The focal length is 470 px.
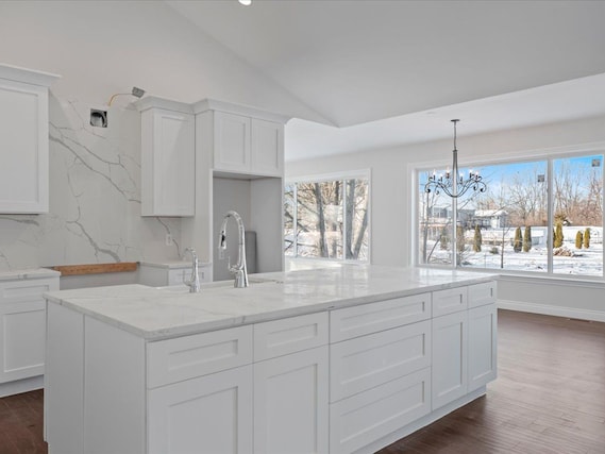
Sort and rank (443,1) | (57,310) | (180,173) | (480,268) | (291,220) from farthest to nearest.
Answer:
1. (291,220)
2. (480,268)
3. (180,173)
4. (443,1)
5. (57,310)

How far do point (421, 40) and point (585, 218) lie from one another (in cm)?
339

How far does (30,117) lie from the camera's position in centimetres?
351

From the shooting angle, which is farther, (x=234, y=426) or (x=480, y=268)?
(x=480, y=268)

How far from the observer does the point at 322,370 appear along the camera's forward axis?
2058mm

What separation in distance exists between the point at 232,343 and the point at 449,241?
6.07m

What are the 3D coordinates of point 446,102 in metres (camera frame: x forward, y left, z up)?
(5.01, -1.53, 1.32)

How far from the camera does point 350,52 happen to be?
461 cm

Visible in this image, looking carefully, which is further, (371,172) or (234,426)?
(371,172)

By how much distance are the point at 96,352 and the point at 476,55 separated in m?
3.87

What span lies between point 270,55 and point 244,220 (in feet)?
5.92

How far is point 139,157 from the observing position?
14.5 ft

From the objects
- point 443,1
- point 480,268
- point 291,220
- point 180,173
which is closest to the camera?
point 443,1

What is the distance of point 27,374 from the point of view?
337 centimetres

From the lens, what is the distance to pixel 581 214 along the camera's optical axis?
593 cm

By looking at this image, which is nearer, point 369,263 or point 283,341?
point 283,341

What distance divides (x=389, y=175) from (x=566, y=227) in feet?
9.08

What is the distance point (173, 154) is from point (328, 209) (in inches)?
194

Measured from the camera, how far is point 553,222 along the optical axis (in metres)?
6.17

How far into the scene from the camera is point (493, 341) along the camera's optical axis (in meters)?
3.23

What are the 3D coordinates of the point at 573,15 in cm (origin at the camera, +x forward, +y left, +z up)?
(346, -199, 156)

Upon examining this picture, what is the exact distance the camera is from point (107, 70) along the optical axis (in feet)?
14.2

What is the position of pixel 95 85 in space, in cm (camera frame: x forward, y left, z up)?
(423, 185, 126)
